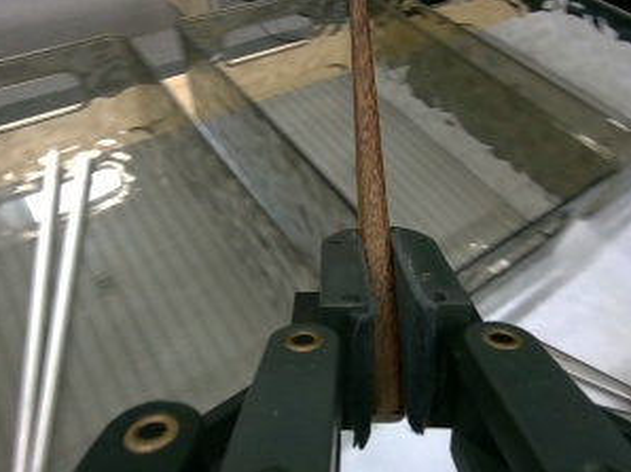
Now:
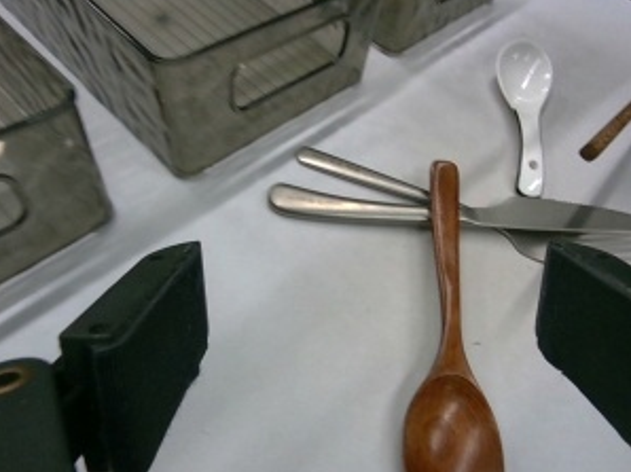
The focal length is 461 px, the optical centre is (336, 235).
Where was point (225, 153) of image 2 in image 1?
hidden
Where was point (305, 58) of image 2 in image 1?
[498, 219]
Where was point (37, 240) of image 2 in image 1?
hidden
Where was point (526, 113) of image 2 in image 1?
out of view
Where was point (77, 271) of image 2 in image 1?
hidden
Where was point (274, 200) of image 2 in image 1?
hidden
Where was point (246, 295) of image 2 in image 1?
out of view
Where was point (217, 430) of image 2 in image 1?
out of view
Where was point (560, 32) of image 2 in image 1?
out of view
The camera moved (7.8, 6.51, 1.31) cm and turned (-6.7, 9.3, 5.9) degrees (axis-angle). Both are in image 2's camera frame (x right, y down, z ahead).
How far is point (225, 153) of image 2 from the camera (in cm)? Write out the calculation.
Same point in image 1: hidden, so can't triangulate
Depth ≈ 25.6 cm
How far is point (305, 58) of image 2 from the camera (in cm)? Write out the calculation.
Same point in image 1: (498, 219)
Lens distortion: small
Without the rotation = (498, 219) rotated by (6.7, -9.3, -5.9) degrees = (414, 154)
Shift in x = 414 − 305 = 109 px
Pixels from centre = 414 − 336 = 78 px
Depth = (focal length × move right − pixels from centre × move ahead) / shift = (461 × 7.8 − 78 × 1.31) / 109 = (3595.8 − 102.18) / 109 = 3493.62 / 109 = 32.1 cm
